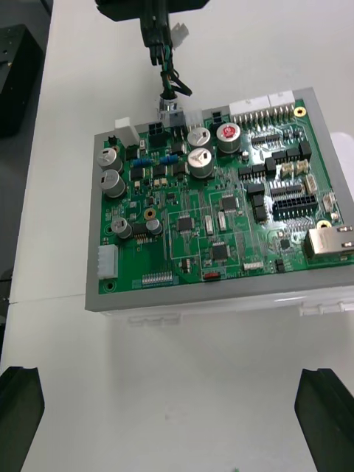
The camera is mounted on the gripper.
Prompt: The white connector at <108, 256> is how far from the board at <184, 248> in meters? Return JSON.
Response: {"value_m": 0.054}

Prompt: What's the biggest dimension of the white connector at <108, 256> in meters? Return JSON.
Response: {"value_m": 0.024}

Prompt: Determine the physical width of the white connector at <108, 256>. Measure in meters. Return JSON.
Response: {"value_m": 0.014}

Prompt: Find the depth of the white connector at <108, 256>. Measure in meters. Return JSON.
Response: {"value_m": 0.208}

